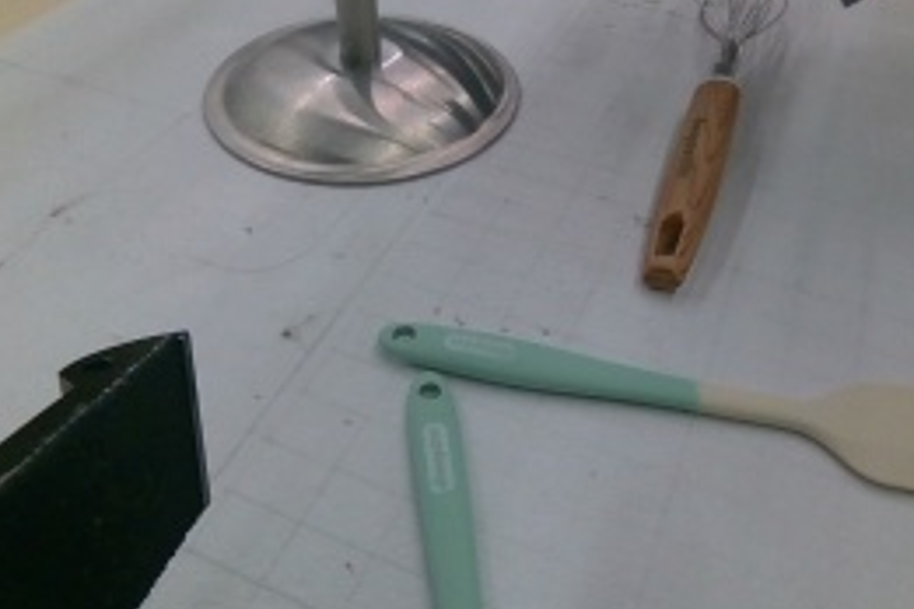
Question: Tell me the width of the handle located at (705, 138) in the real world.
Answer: approximately 0.022 meters

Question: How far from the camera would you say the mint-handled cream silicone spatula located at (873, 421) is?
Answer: approximately 0.244 meters

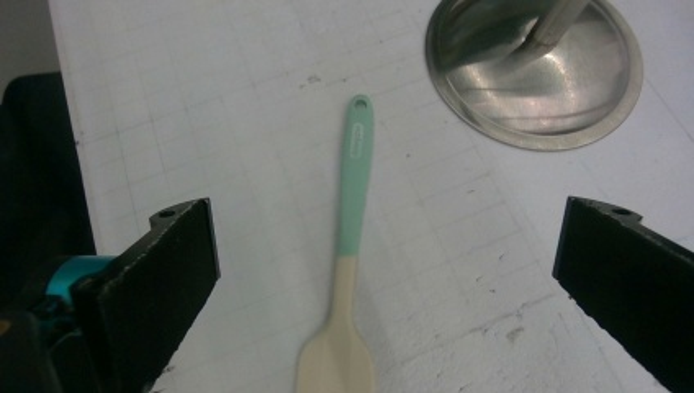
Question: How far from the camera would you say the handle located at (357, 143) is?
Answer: approximately 0.229 meters

